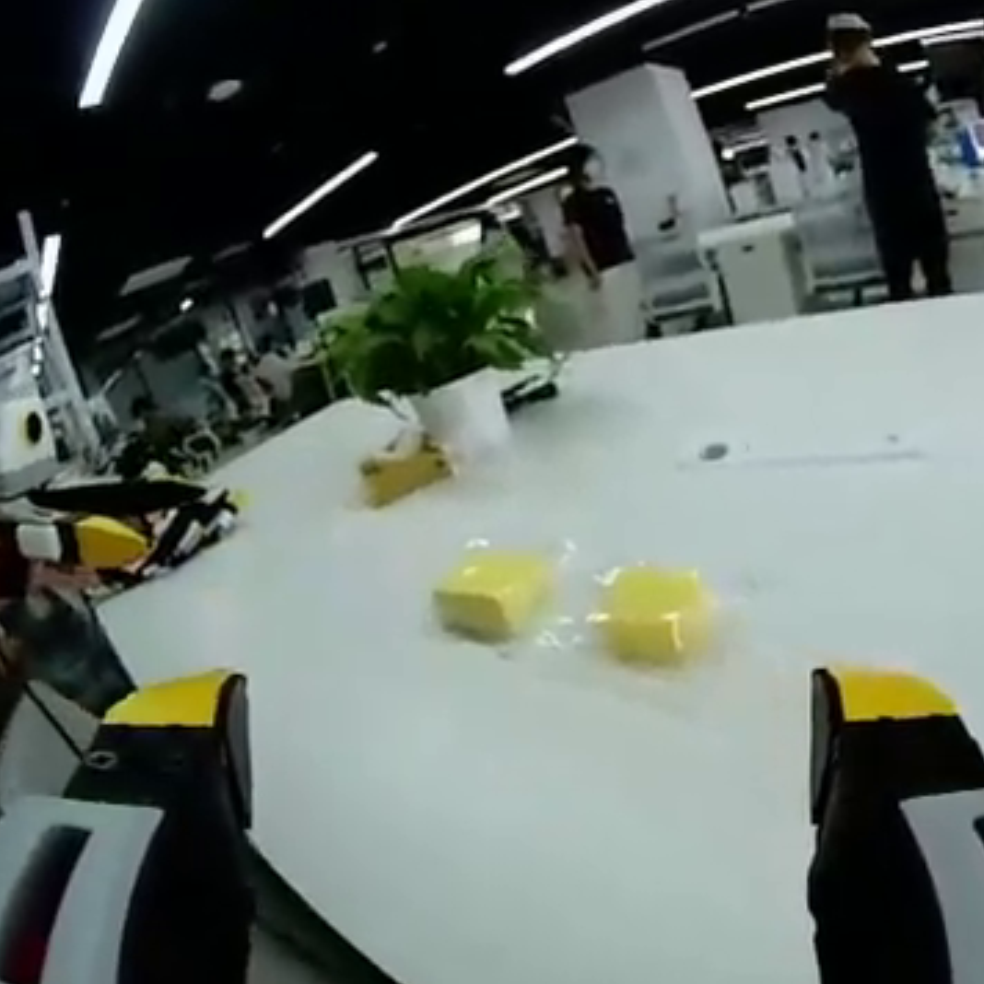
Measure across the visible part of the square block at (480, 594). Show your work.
Actual size ≈ 9.9 cm
Edges: (435, 591), (548, 599)
Size in the image = √((548 − 435)² + (599 − 591)²) = 113 px
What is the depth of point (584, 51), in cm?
472.0
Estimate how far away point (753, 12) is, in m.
4.179
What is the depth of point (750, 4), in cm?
402.9
